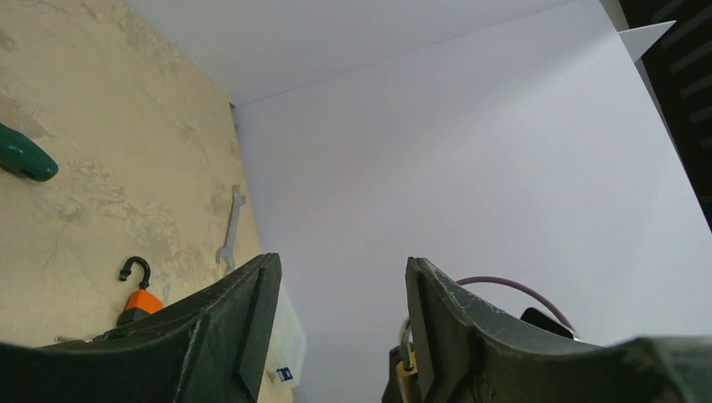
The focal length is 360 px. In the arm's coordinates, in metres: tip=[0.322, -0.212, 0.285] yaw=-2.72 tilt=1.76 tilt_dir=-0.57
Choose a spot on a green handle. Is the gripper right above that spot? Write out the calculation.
Green handle: pixel (25, 159)
Where the gripper would land: left of the picture
Gap right in the picture ≈ -0.109 m, after correcting for the viewing angle (in raw pixels, the point is right of the landing spot)
Gap up in the picture ≈ 0.158 m
Picture right, in the arm's axes = (cos(yaw), sin(yaw)) = (cos(-2.72), sin(-2.72)) = (-0.912, -0.409)
Picture up, in the arm's axes = (-sin(yaw), cos(yaw)) = (0.409, -0.912)
Move = gap right × picture right + gap up × picture up = -0.109 × (-0.912, -0.409) + 0.158 × (0.409, -0.912) = (0.164, -0.100) m
Goal = tip + move = (0.322, -0.212) + (0.164, -0.100) = (0.486, -0.312) m
Length of the move = √(0.164² + (-0.100)²) = 0.192 m
Lined up (within 0.02 m)? 0.192 ≥ 0.02, so no
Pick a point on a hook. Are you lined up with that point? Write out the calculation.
Hook: pixel (134, 259)
Where the gripper would land: left of the picture
Gap right in the picture ≈ 0.015 m
Gap up in the picture ≈ 0.246 m
Picture right, in the arm's axes = (cos(yaw), sin(yaw)) = (cos(-2.72), sin(-2.72)) = (-0.912, -0.409)
Picture up, in the arm's axes = (-sin(yaw), cos(yaw)) = (0.409, -0.912)
Move = gap right × picture right + gap up × picture up = 0.015 × (-0.912, -0.409) + 0.246 × (0.409, -0.912) = (0.087, -0.230) m
Goal = tip + move = (0.322, -0.212) + (0.087, -0.230) = (0.409, -0.442) m
Length of the move = √(0.087² + (-0.230)²) = 0.246 m
Lined up (within 0.02 m)? 0.246 ≥ 0.02, so no
